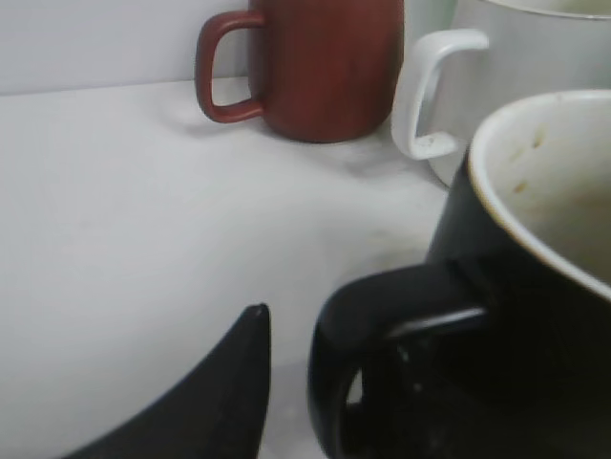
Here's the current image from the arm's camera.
(1) In the camera on the hand, the cup seen at column 534, row 287 is how much up or down from the gripper center line (centimetres)? Answer in a sentence. If something is missing from the image, reply 'missing'.
Solution: Moving 3.7cm up aligns it.
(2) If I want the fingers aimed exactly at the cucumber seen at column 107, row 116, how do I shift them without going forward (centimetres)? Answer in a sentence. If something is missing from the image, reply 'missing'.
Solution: missing
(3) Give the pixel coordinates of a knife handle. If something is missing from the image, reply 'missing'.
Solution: missing
